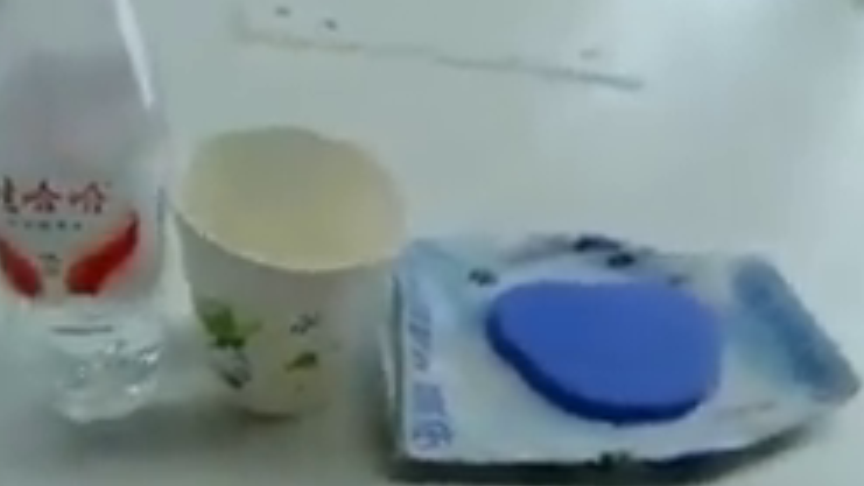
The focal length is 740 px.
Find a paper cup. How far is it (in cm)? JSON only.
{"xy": [292, 215], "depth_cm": 24.3}
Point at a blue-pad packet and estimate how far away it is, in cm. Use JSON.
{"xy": [470, 417], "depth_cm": 26.2}
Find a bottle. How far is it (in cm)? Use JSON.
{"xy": [64, 117], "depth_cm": 15.0}
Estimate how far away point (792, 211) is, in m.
0.469
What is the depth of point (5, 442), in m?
0.200
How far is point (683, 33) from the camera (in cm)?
66.8
